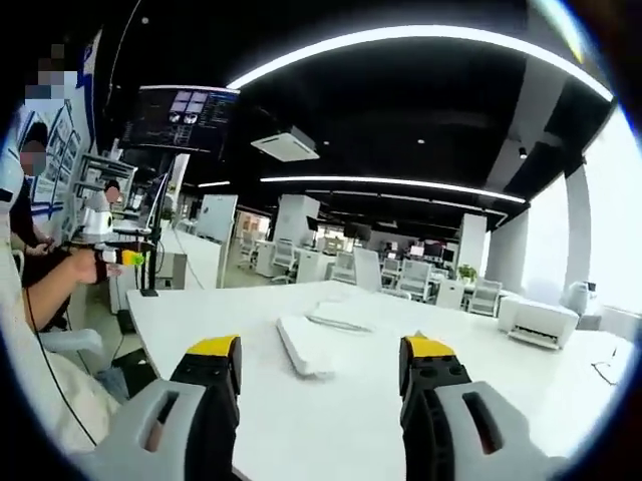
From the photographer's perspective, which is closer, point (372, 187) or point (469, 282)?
point (469, 282)

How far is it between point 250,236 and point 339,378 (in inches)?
202.20

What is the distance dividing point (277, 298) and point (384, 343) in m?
0.41

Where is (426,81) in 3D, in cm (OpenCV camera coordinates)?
(114.2, -174.3, 153.9)

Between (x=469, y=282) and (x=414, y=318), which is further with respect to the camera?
(x=469, y=282)

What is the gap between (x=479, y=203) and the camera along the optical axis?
4.22 m

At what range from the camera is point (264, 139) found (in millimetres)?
3132

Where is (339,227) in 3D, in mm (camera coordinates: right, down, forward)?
(486, -404, 5311)

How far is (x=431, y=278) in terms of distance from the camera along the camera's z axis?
300.0cm

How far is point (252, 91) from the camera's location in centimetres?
223.8

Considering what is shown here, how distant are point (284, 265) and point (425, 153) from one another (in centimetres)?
340.1

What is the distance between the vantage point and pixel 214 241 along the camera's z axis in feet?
8.47

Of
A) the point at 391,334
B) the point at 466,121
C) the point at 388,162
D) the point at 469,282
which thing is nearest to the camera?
the point at 391,334

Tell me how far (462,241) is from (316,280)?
4.08 metres

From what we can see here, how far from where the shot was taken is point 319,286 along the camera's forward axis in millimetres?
1109

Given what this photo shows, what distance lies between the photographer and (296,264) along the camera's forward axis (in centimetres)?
424.7

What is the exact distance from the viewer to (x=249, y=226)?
17.321ft
